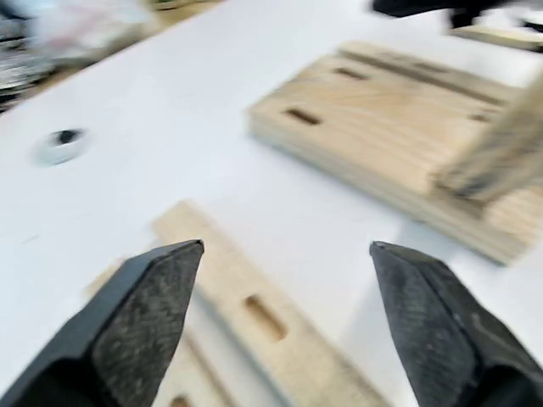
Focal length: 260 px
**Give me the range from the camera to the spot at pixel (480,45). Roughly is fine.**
roughly 35cm

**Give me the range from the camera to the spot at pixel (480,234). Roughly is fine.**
roughly 17cm

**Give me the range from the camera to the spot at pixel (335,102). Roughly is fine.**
roughly 25cm

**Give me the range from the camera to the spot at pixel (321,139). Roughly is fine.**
roughly 22cm

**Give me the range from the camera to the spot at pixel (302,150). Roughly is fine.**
roughly 23cm

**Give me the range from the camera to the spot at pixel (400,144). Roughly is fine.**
roughly 21cm

